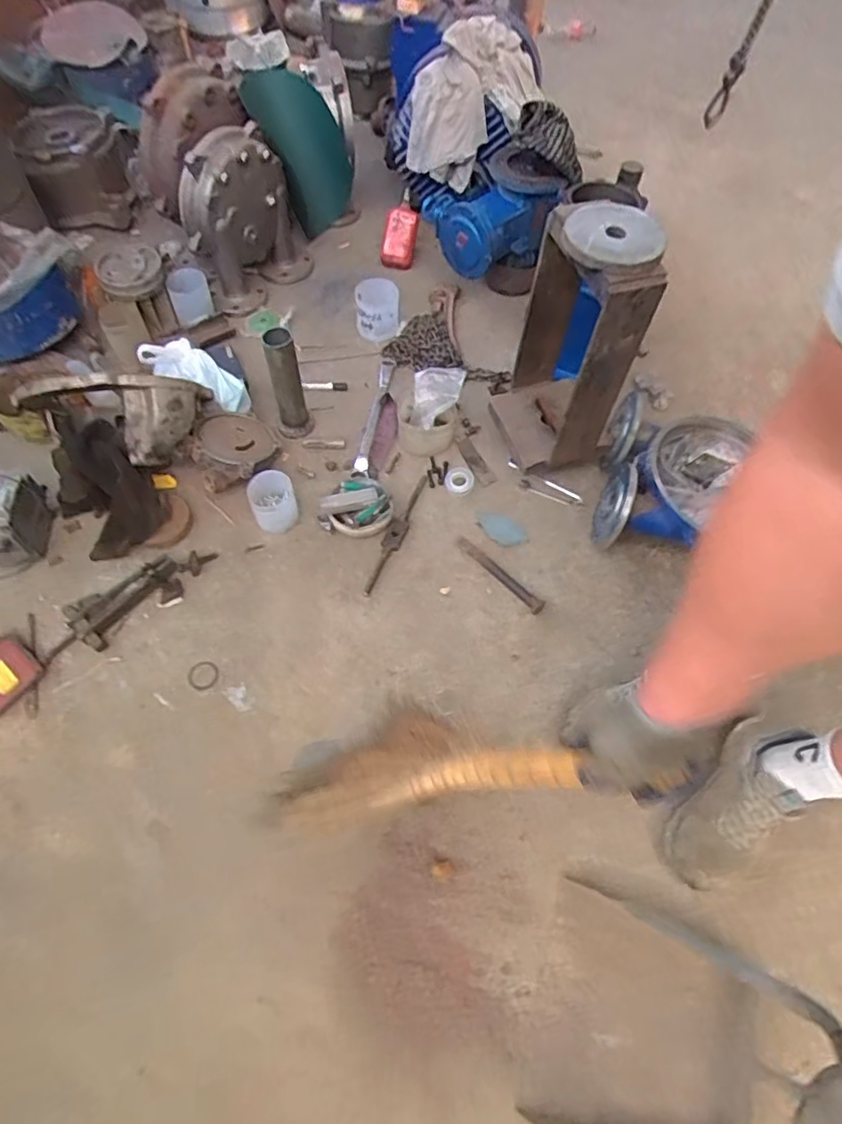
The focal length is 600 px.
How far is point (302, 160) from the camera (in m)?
1.326
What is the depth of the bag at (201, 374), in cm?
120.3
